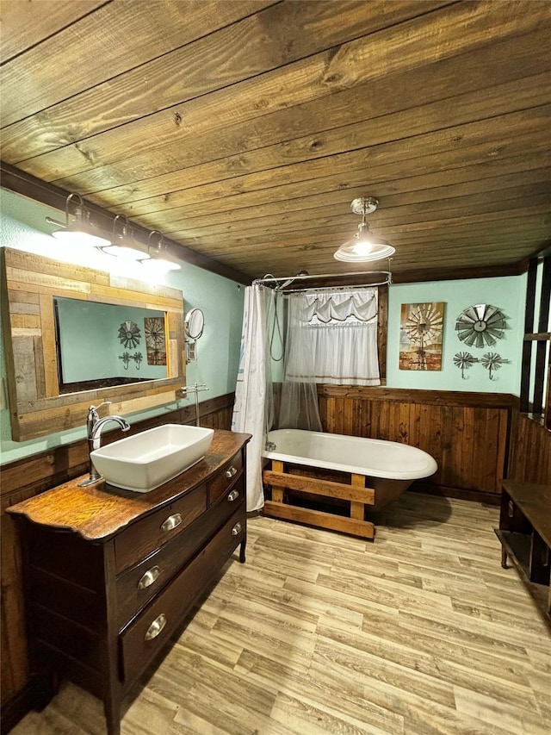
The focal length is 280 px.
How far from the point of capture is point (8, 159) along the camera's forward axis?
1125 mm

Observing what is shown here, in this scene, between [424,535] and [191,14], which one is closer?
[191,14]

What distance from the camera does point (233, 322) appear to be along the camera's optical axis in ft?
9.28

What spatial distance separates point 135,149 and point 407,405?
3011 mm

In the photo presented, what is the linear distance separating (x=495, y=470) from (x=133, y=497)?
125 inches

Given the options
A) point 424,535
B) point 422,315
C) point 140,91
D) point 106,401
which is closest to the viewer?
point 140,91

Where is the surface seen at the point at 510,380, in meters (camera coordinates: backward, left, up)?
(-2.72, -2.26, -0.12)

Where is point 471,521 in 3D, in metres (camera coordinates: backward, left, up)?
(-2.48, -1.72, -1.35)

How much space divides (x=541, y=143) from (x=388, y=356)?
86.8 inches

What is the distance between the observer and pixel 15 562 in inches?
46.3

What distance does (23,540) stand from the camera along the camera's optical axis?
1.19 m

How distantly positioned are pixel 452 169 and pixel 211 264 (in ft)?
5.90

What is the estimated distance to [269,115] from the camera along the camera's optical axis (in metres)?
0.91

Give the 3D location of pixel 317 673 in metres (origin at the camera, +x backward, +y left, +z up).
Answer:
(-1.33, -0.20, -1.44)

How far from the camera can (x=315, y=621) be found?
1579 millimetres

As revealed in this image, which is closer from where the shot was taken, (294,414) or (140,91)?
(140,91)

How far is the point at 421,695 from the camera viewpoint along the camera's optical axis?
1239mm

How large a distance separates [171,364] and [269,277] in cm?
143

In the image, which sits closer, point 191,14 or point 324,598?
point 191,14

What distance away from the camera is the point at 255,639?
148cm

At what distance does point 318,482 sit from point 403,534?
2.58 feet

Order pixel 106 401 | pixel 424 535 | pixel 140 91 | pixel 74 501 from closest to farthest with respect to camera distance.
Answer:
pixel 140 91 < pixel 74 501 < pixel 106 401 < pixel 424 535

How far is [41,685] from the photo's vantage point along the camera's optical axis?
1216mm
